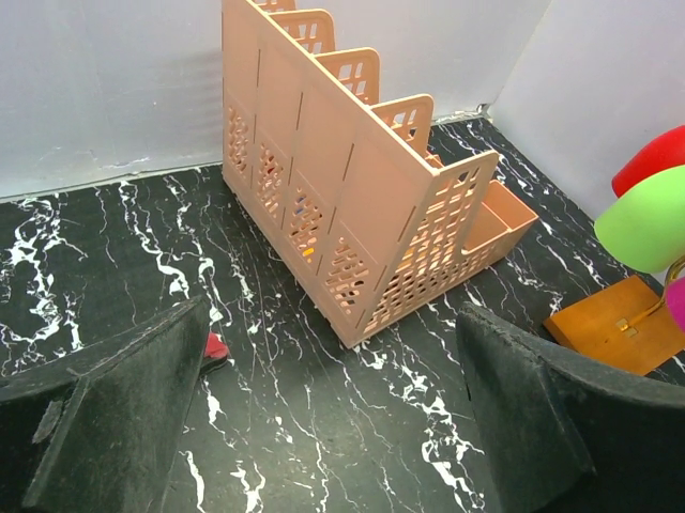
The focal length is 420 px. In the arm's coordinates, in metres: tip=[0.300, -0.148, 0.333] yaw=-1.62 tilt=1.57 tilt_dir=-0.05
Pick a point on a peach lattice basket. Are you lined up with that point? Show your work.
Peach lattice basket: at (379, 227)
Spot straight below the gripper: (259, 492)
Offset right in the picture: about 0.066 m
Offset up in the picture: about 0.170 m
Picture right, in the arm's axes = (cos(yaw), sin(yaw)) = (cos(-1.62), sin(-1.62)) = (-0.049, -0.999)
Picture up, in the arm's axes = (-sin(yaw), cos(yaw)) = (0.999, -0.049)
Move = offset right * picture right + offset up * picture up = 0.066 * (-0.049, -0.999) + 0.170 * (0.999, -0.049) = (0.167, -0.074) m
Target = tip + move = (0.300, -0.148) + (0.167, -0.074) = (0.467, -0.222) m
Length of the move = sqrt(0.167^2 + (-0.074)^2) = 0.183 m
Lined up (within 0.02 m)? 0.183 >= 0.02, so no
